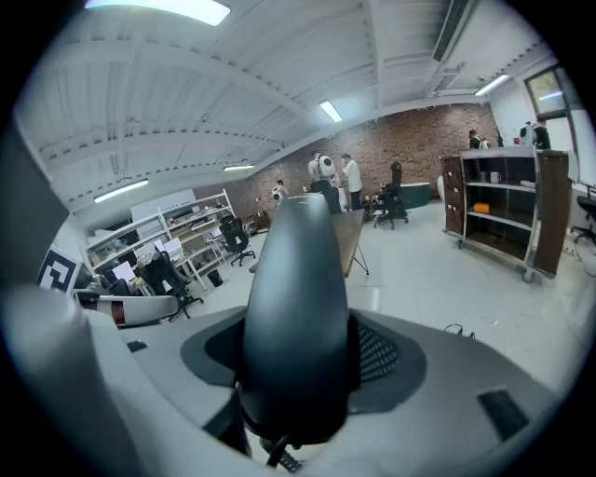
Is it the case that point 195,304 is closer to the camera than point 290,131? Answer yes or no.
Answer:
yes
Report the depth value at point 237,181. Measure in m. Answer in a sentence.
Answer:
Its depth is about 5.68 meters.
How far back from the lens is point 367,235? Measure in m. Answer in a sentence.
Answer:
I'd say 2.25 meters.
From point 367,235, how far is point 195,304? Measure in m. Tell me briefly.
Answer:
Best guess: 3.09 meters.
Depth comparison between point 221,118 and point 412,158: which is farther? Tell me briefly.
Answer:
Farther: point 412,158
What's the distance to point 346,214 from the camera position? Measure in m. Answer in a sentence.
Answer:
The camera is 1.21 meters from point 346,214.
